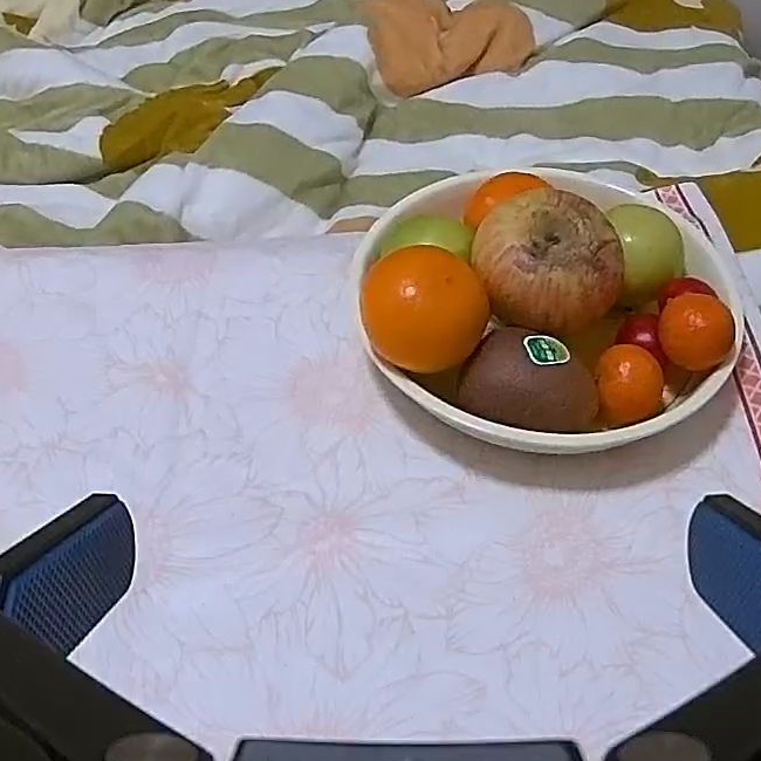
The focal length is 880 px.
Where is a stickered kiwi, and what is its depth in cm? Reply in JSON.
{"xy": [527, 378], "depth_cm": 37.8}
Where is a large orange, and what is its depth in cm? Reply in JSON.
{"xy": [426, 308], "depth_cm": 38.0}
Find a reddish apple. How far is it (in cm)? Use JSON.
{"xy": [547, 260], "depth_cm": 38.9}
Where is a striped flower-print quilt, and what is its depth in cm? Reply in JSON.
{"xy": [182, 80], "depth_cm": 100.3}
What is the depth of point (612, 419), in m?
0.393
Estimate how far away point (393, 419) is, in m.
0.417
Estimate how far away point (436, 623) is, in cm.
33.9
